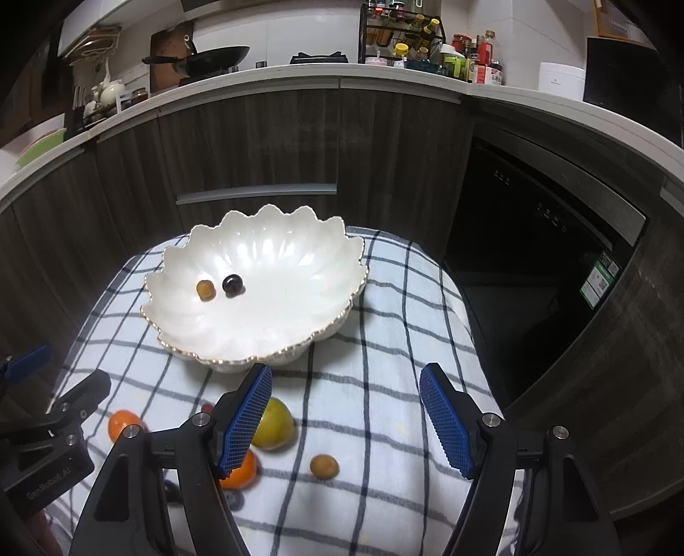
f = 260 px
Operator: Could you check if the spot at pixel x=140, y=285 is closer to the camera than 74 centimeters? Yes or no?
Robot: yes
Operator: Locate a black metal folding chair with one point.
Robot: No black metal folding chair in view, so I can't say.
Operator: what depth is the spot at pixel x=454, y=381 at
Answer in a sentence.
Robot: The distance from the camera to the spot at pixel x=454, y=381 is 24.7 centimeters.
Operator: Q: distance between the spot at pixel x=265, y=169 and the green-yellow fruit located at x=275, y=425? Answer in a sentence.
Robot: The green-yellow fruit located at x=275, y=425 lies at a distance from the spot at pixel x=265, y=169 of about 75.1 centimeters.
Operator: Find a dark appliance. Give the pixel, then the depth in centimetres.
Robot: x=534, y=239, 42.4 centimeters
